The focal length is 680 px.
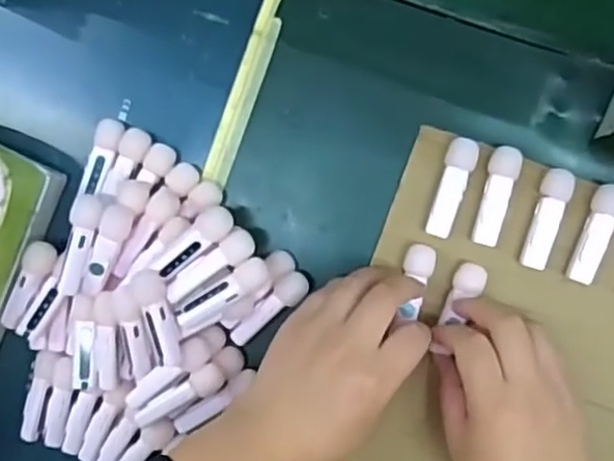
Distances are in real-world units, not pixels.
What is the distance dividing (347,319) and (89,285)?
169 millimetres

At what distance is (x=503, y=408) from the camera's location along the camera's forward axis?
14.88 inches

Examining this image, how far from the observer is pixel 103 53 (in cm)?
46.7

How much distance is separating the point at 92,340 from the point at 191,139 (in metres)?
0.148

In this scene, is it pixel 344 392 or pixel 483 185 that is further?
pixel 483 185

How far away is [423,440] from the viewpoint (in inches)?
18.09

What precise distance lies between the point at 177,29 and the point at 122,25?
39mm

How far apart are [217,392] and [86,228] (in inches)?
5.39

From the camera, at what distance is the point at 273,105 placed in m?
0.461

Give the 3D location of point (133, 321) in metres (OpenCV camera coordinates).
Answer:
(-0.110, 0.057, 0.427)

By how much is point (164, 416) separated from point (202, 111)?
0.206 metres

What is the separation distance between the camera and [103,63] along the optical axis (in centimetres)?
46.7

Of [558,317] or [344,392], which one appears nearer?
[344,392]

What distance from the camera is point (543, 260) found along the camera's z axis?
435 millimetres

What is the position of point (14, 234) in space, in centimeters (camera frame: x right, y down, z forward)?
(-18.9, 0.2, 43.7)

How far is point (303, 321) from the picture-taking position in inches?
16.01

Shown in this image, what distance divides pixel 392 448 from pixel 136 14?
13.45 inches

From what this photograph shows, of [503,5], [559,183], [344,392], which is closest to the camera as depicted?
[344,392]

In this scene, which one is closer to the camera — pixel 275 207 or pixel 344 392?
pixel 344 392

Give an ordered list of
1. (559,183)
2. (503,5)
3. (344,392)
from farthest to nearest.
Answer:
(503,5) → (559,183) → (344,392)

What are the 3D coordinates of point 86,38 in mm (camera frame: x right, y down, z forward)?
(-152, -132, 467)

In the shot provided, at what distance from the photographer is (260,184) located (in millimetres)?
465

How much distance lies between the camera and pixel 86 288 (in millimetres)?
435
